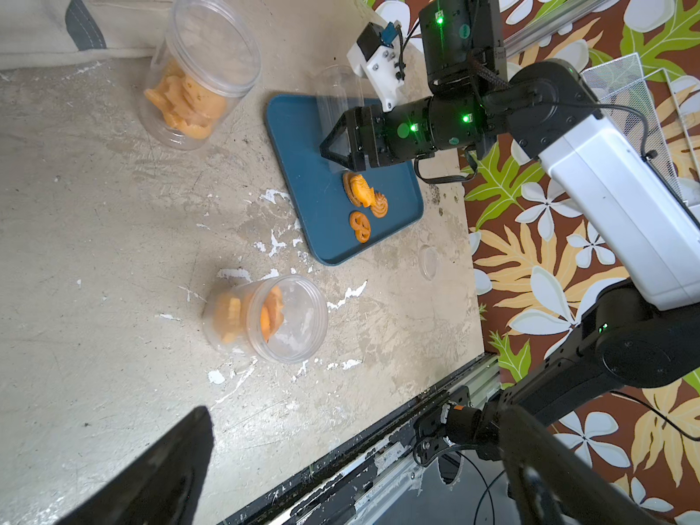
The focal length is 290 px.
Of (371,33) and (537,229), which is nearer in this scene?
(371,33)

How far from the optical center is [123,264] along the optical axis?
0.257 meters

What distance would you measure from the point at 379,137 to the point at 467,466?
62.2 centimetres

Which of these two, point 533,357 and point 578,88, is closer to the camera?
point 578,88

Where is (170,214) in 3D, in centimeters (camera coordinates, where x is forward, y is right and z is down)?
(28.7, -17.2, -4.4)

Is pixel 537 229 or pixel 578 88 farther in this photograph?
pixel 537 229

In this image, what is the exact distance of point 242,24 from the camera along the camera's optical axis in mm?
233

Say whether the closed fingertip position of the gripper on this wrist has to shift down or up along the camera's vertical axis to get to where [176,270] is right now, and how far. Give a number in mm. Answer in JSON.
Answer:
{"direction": "up", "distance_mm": 43}

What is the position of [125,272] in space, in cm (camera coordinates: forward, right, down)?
(25.8, -19.2, 0.8)

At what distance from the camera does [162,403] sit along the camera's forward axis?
26.5 cm

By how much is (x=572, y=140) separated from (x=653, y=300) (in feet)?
0.516

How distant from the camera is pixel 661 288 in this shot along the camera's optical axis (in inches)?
9.92

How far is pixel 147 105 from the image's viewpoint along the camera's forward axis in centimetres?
27.0

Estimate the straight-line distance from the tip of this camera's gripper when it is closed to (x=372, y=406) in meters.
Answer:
0.382

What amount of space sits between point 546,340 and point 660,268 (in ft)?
1.739

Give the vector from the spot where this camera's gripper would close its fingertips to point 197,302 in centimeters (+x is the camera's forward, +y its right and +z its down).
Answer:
(20.0, -15.3, -1.3)

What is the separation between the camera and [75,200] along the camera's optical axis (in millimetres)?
241

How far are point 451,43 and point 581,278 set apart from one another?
0.621 metres

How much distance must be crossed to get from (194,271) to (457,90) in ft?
1.018

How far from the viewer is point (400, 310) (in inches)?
20.40

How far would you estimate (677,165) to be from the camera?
53.7 cm

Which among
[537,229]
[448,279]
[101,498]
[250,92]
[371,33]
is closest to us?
[101,498]

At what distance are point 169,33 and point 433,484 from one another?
2.148 ft

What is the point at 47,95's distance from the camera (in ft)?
0.777

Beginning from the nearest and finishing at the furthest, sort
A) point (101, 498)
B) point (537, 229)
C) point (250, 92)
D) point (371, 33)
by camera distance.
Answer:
point (101, 498) → point (371, 33) → point (250, 92) → point (537, 229)

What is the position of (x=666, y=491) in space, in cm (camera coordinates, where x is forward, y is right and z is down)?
(55.7, 61.8, 41.8)

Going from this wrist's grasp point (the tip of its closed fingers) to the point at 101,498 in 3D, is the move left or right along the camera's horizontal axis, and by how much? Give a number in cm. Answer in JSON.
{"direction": "left", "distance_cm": 5.5}
